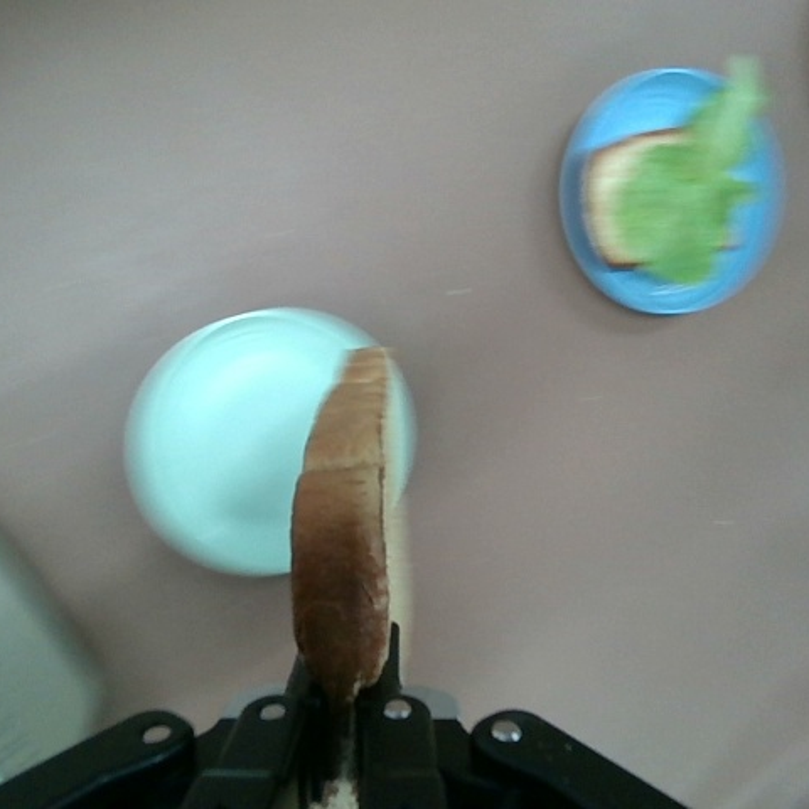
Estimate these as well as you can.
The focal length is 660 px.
[request] I'd like to know the width of the slice. Roughly is fine. Reply in plain English.
[reply] About 2 cm, judging by the image.
[request] Which has the larger distance to the camera, the blue plate or the slice? Reply in plain English.
[reply] Probably the blue plate.
